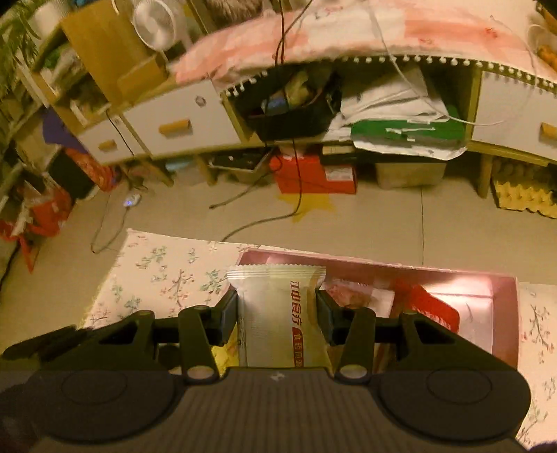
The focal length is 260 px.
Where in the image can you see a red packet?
[432,310]

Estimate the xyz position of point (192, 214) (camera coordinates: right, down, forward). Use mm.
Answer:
(-286, -75, 849)

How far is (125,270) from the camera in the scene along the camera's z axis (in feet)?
1.087

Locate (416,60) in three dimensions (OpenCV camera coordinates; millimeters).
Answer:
(244, -306, 323)

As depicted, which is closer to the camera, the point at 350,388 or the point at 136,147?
the point at 350,388

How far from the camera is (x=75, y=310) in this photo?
2.578 ft

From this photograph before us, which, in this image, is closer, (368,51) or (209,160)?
(368,51)

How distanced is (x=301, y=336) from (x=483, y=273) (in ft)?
0.524

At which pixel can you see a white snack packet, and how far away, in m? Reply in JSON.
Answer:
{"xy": [279, 314], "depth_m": 0.126}

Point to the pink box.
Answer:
(501,289)

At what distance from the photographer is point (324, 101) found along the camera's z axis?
49.9 centimetres

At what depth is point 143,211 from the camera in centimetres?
95.3

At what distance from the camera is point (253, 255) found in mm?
237

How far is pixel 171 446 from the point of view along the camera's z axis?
0.032 meters

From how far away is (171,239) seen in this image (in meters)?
0.340

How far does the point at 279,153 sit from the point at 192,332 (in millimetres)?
660

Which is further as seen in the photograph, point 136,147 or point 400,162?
point 136,147

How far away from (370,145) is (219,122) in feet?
1.204

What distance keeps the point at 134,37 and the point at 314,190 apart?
0.732 m

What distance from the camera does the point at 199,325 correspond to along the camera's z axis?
0.081 m
